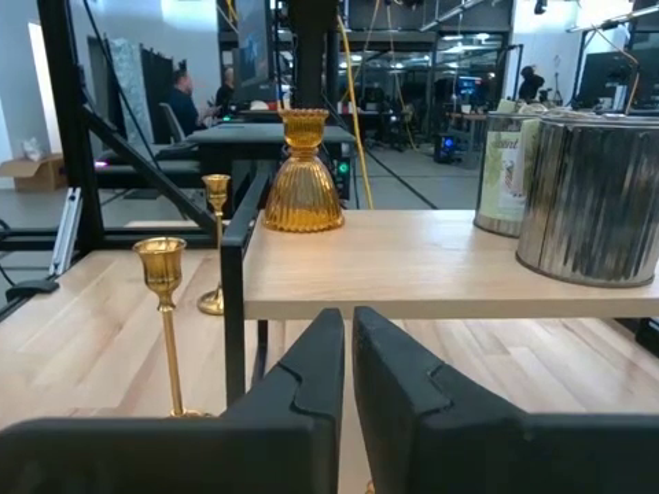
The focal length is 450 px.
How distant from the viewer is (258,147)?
3.570 ft

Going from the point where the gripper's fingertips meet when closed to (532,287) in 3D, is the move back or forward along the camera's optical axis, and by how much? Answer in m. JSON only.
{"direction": "forward", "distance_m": 0.151}

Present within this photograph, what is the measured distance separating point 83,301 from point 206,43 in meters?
3.622

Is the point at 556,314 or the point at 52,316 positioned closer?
the point at 556,314

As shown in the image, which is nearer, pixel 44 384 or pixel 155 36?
pixel 44 384

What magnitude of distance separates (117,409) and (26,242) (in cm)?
49.2

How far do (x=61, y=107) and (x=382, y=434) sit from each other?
2.448 ft

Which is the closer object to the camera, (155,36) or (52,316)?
(52,316)

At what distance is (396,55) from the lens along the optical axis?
13.171ft

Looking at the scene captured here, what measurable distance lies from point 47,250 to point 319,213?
58.7 cm

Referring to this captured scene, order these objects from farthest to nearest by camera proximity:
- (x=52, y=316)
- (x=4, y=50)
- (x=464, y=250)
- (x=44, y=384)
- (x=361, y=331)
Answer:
(x=4, y=50) → (x=52, y=316) → (x=44, y=384) → (x=464, y=250) → (x=361, y=331)

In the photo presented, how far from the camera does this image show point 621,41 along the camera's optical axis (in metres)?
3.608

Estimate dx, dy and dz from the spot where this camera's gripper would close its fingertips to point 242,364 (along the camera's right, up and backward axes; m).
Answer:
(-0.054, -0.046, -0.136)

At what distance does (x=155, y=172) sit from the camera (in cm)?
71.9

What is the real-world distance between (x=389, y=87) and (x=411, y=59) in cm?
29.3

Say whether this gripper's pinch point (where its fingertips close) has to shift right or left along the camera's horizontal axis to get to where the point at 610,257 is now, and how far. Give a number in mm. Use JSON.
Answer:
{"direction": "right", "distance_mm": 153}

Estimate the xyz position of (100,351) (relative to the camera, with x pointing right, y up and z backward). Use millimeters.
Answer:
(-236, -108, -446)

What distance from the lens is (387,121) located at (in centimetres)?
416.5

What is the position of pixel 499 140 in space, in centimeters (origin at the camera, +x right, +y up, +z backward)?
(12.9, 8.1, -34.6)

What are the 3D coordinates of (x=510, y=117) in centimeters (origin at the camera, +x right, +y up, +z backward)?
(13.2, 9.5, -33.2)

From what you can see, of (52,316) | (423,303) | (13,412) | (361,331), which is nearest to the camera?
(361,331)

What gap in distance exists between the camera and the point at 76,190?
687 millimetres

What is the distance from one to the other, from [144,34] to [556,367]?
4.186m

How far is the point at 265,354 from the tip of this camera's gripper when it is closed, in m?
0.349

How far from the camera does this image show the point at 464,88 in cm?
394.1

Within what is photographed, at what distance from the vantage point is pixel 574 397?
40.7cm

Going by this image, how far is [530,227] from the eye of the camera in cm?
28.9
